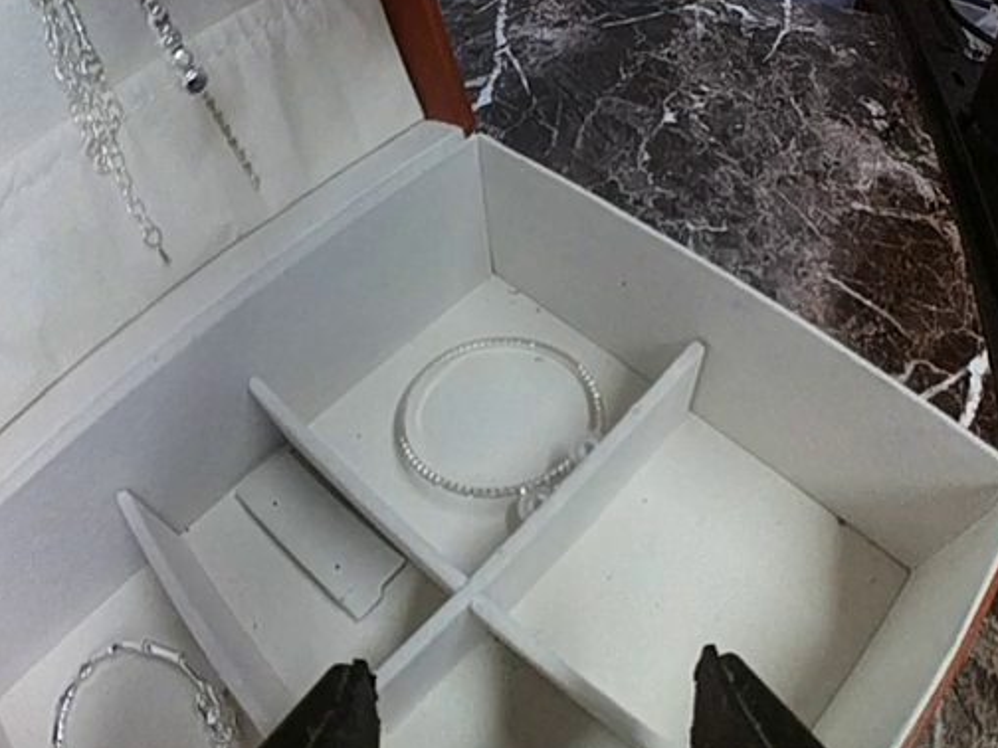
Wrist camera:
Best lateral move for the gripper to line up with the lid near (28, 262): left.
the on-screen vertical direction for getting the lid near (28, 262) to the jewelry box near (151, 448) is down
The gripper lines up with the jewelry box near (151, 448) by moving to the left.
